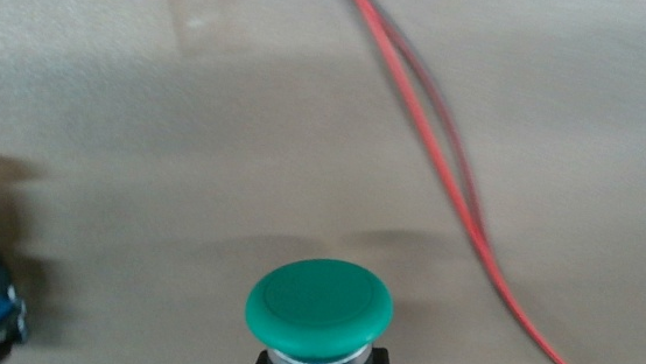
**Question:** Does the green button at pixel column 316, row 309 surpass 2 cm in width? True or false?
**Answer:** True

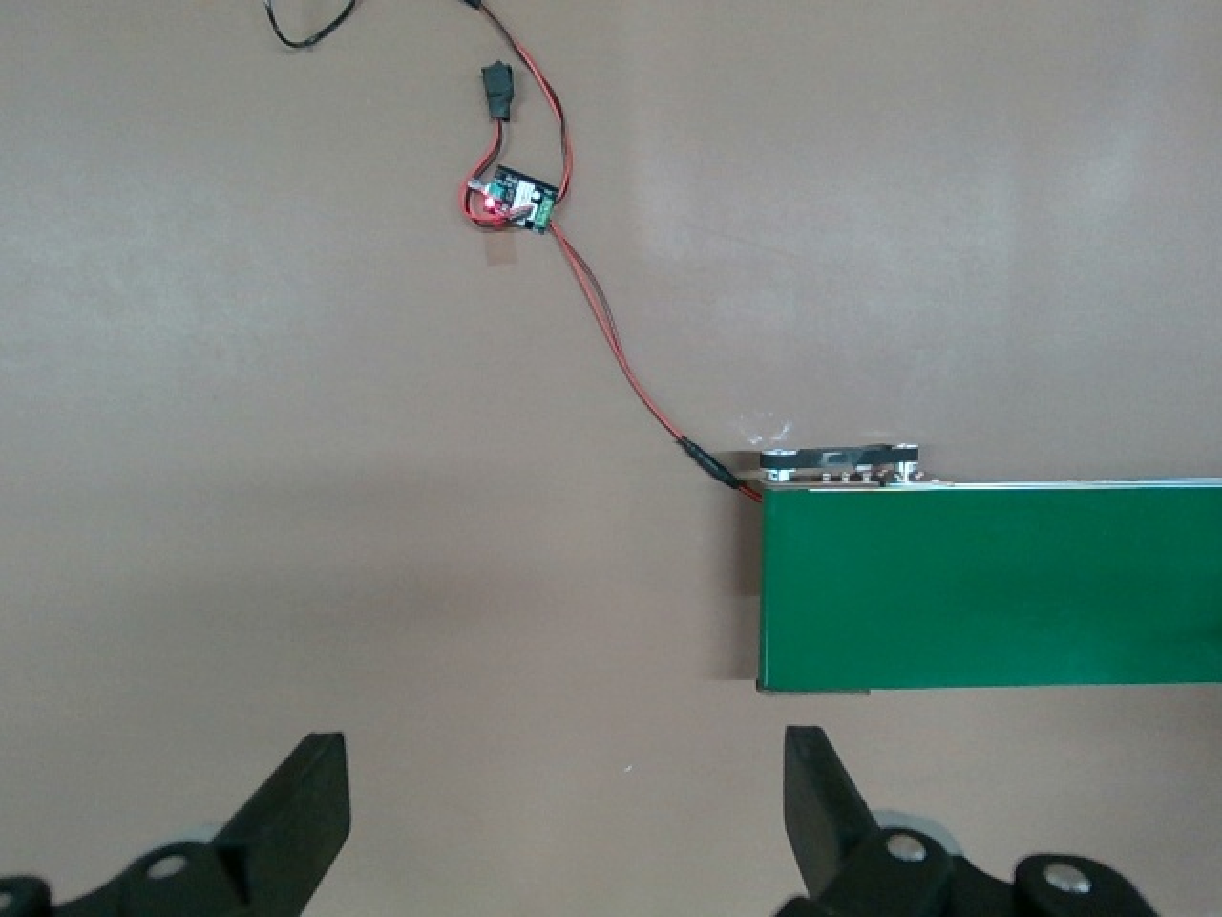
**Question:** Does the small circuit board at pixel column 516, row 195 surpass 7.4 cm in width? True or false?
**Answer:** False

